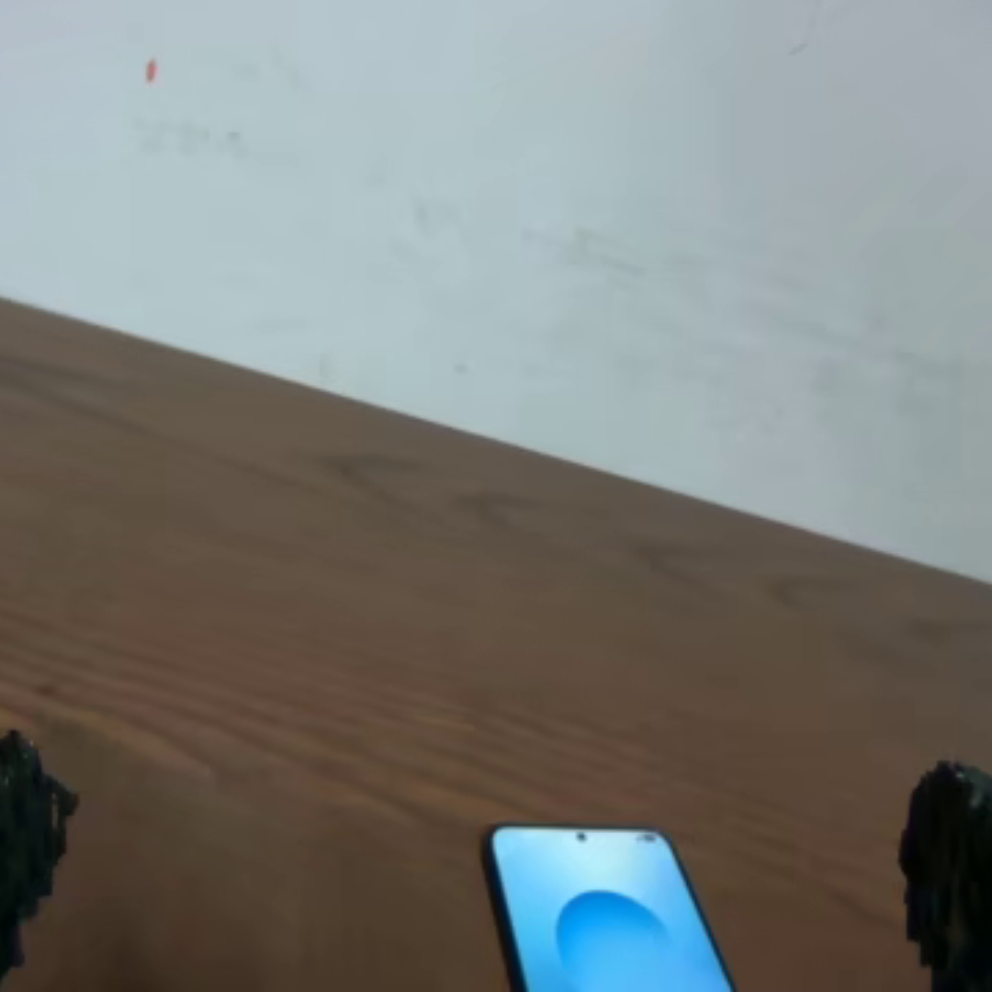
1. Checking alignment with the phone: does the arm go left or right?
right
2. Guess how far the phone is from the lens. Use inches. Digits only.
11.6
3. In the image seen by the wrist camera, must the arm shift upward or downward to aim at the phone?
down
